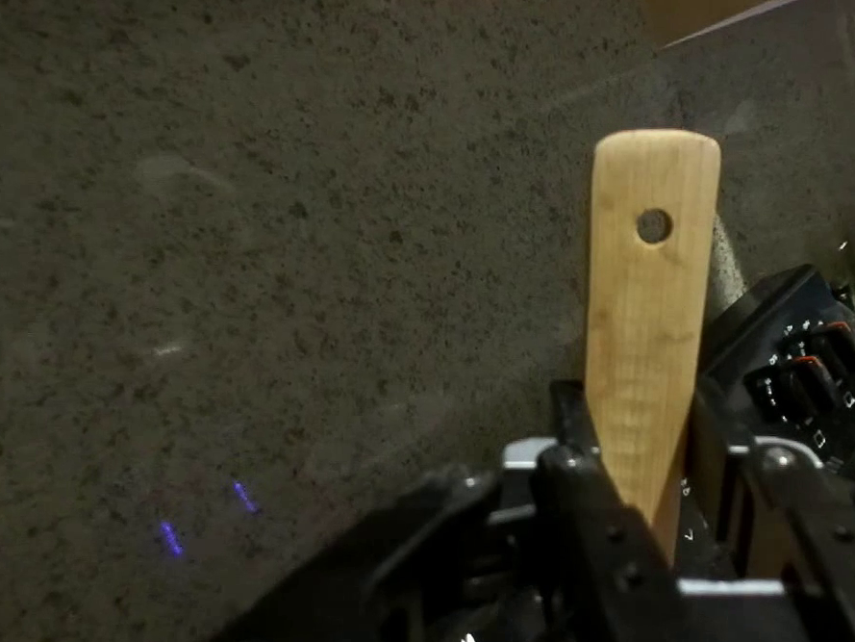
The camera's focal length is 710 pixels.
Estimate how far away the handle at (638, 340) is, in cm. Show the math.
Actual size ≈ 2.5 cm
Endpoints: (586, 336), (700, 345)
Apparent size = √((700 - 586)² + (345 - 336)²) = 114 px
Distance from the camera = focal length × actual size / apparent size = 710 × 2.5 / 114 = 15.6 cm
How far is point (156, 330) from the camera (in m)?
0.388
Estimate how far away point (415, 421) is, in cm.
49.7
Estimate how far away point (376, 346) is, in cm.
47.9
